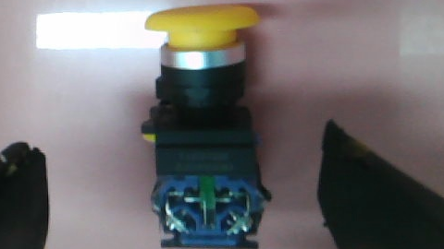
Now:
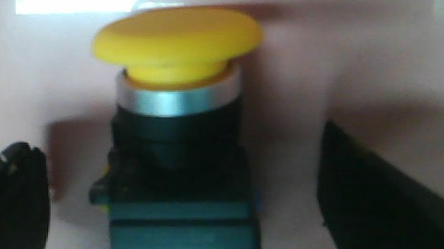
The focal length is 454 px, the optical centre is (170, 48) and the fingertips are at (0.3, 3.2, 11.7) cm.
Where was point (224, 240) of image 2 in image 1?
[234, 158]
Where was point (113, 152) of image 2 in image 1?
[155, 106]
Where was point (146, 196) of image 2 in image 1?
[181, 127]
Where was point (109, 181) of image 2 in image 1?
[153, 121]
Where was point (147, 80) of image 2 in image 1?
[182, 46]
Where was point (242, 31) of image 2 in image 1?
[246, 14]
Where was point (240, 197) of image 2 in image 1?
[245, 128]
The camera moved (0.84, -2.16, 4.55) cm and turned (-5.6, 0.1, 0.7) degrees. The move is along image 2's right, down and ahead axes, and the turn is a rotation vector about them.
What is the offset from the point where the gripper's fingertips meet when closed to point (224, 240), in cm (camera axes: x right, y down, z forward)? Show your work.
In image 1: (234, 158)
Lens distortion: small
Without the rotation = (234, 158) rotated by (5.6, -0.1, -0.7) degrees = (233, 111)
Parallax in y = 111 − 240 = -129 px
Pixels from centre = 111 − 48 = 63 px
Depth = (focal length × move down − pixels from centre × move ahead) ÷ parallax = (454 × (-2.16) − 63 × 4.55) ÷ (-129) = (-980.64 − 286.65) ÷ (-129) = -1267.29 ÷ (-129) = 9.8 cm
Right of the camera = (x − centre x) × depth ÷ focal length = (224 − 170) × 9.8 ÷ 454 = 1.2 cm
Down from the camera = (y − centre y) × depth ÷ focal length = (240 − 48) × 9.8 ÷ 454 = 4.1 cm
From the fingertips = (right, down, depth) − fingertips = (1.2, 4.1, 9.8) − (0.3, 3.2, 11.7) = (0.9, 0.9, -1.9) cm
Is that point where the fingertips would close? yes
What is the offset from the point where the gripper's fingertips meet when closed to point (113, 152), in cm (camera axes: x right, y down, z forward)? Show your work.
In image 1: (155, 106)
Lens distortion: small
Without the rotation = (155, 106) rotated by (5.6, -0.1, -0.7) degrees = (155, 62)
Parallax in y = 62 − 152 = -90 px
Pixels from centre = 62 − 48 = 14 px
Depth = (focal length × move down − pixels from centre × move ahead) ÷ parallax = (454 × (-2.16) − 14 × 4.55) ÷ (-90) = (-980.64 − 63.7) ÷ (-90) = -1044.34 ÷ (-90) = 11.6 cm
Right of the camera = (x − centre x) × depth ÷ focal length = (113 − 170) × 11.6 ÷ 454 = -1.5 cm
Down from the camera = (y − centre y) × depth ÷ focal length = (152 − 48) × 11.6 ÷ 454 = 2.7 cm
From the fingertips = (right, down, depth) − fingertips = (-1.5, 2.7, 11.6) − (0.3, 3.2, 11.7) = (-1.8, -0.5, -0.1) cm
Is that point where the fingertips would close? yes
